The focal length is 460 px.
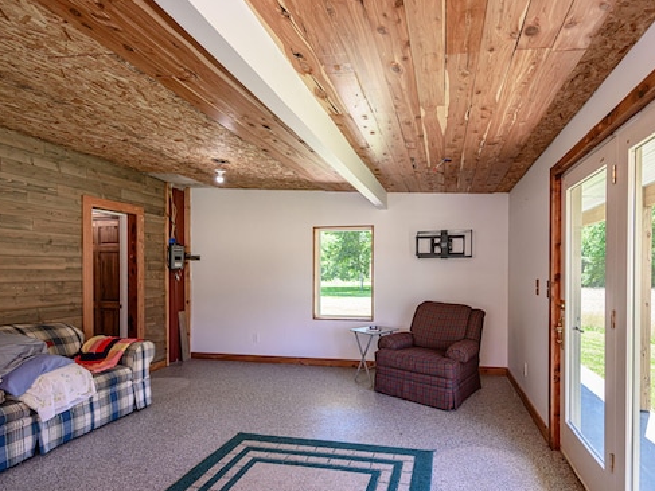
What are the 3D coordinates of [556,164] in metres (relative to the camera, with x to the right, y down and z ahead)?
(1.52, -0.54, 3.13)

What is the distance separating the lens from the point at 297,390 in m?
4.70

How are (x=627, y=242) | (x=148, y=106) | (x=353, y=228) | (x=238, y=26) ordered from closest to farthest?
(x=238, y=26)
(x=627, y=242)
(x=148, y=106)
(x=353, y=228)

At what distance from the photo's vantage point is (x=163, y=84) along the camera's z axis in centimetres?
236

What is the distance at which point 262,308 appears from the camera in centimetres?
610

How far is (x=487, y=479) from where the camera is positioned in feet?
9.22

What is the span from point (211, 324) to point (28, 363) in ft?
10.6

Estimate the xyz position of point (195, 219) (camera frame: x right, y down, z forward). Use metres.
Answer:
(-1.84, -0.35, 6.27)

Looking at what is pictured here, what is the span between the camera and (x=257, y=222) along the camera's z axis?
20.1 ft

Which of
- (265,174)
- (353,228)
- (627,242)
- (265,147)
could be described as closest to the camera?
(627,242)

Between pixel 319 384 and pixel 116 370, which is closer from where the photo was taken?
pixel 116 370

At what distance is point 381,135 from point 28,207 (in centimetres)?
299

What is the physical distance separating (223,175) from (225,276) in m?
1.65

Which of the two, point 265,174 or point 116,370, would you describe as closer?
point 116,370

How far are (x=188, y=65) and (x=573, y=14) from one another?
1526mm

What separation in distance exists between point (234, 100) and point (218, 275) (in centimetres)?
410

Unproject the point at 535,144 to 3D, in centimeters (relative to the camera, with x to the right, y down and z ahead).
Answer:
(149, -72, 338)

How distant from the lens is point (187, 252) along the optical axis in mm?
6234

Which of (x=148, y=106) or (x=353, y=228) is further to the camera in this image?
(x=353, y=228)

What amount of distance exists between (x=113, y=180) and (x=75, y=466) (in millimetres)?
2901

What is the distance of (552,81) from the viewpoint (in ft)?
7.32

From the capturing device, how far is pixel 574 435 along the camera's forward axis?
286 cm

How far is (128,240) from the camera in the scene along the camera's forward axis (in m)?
5.23
